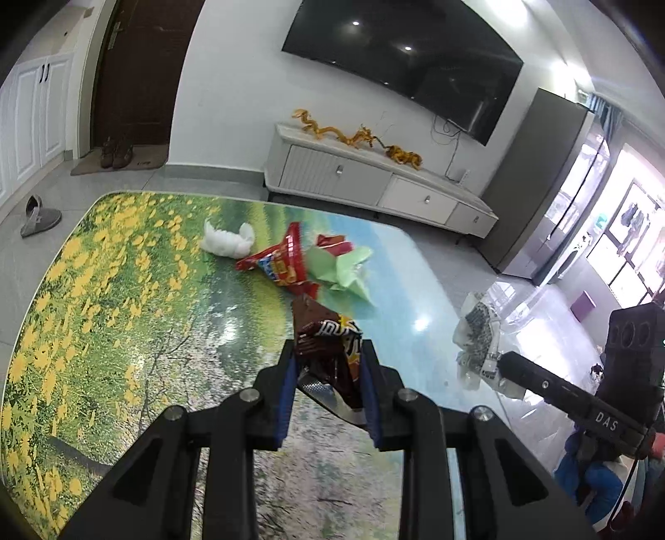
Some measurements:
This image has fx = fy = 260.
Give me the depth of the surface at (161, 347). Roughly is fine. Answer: 186mm
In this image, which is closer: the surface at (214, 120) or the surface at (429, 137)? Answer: The surface at (214, 120)
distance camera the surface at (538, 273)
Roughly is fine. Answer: 2108mm
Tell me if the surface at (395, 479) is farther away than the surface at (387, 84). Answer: No
